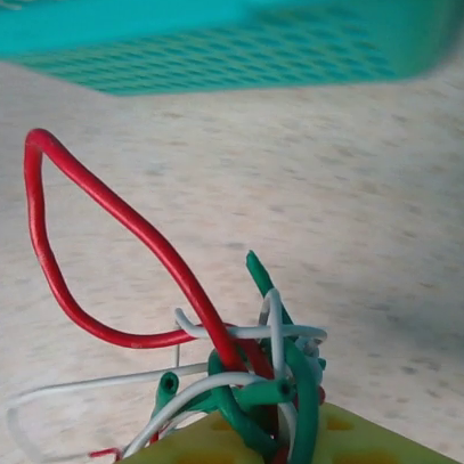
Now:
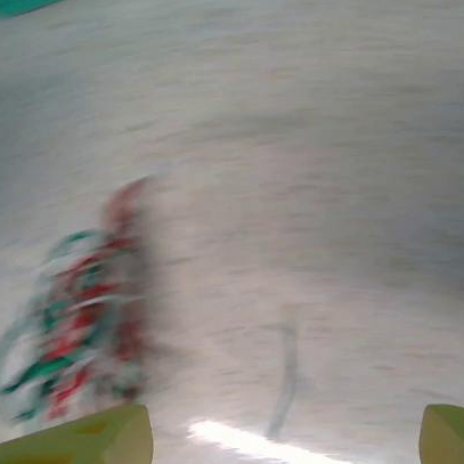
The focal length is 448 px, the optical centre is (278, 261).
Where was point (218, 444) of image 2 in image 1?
out of view
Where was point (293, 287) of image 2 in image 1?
out of view
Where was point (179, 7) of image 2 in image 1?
[302, 134]
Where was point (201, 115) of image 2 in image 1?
[305, 255]
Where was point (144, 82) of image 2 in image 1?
[248, 201]
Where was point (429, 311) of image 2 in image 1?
out of view
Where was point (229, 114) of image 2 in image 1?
[337, 264]
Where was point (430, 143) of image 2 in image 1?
out of view
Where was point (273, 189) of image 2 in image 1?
[371, 362]
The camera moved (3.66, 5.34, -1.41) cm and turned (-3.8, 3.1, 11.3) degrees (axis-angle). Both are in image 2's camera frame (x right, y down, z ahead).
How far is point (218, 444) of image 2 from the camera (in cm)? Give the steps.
Match in image 1: out of view, so can't triangulate
Depth ≈ 20.4 cm
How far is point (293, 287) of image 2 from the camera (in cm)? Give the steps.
Match in image 1: out of view, so can't triangulate
Depth ≈ 19.3 cm
